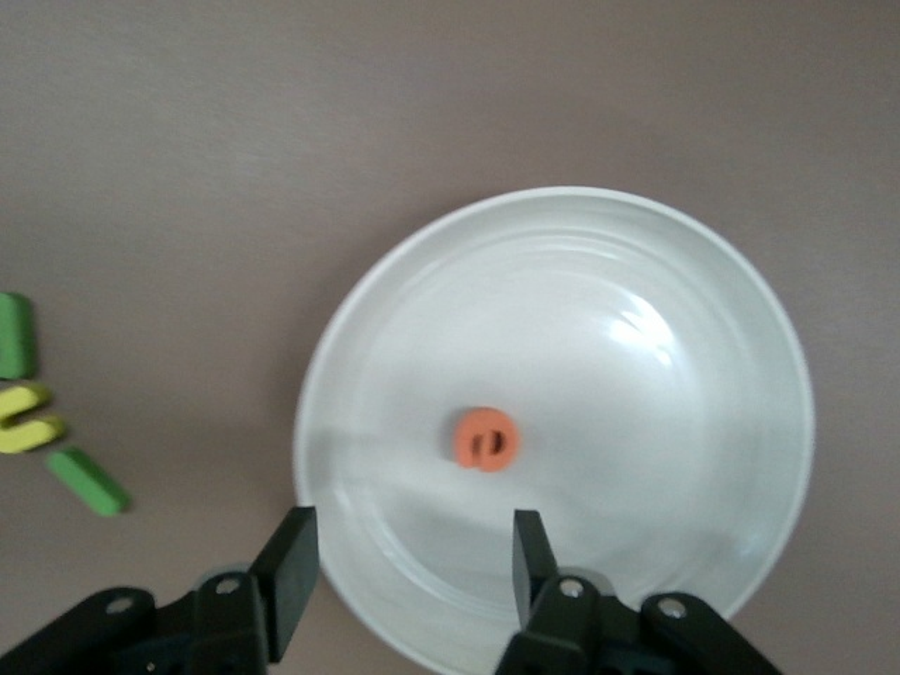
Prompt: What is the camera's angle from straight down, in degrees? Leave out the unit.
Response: 8

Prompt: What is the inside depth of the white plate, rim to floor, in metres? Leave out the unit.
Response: 0.020

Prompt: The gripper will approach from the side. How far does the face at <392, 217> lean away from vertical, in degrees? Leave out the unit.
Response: 90

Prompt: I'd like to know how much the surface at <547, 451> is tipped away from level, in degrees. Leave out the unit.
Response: 1

